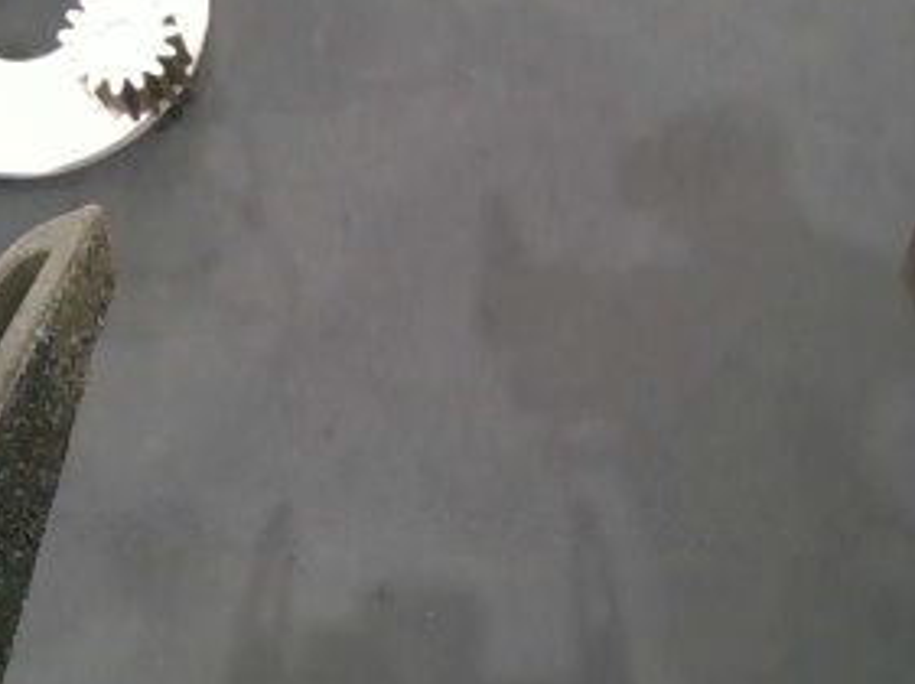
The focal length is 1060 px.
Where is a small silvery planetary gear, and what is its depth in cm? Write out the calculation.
Location: (118, 37)
Endpoints: (83, 77), (175, 22)
Apparent size = √((175 - 83)² + (77 - 22)²) = 107 px
Physical size ≈ 3.9 cm
Distance = focal length · physical size / apparent size = 1060 · 3.9 / 107 = 38.6 cm
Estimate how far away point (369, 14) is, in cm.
40.7
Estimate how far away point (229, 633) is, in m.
0.355
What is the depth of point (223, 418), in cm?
37.1
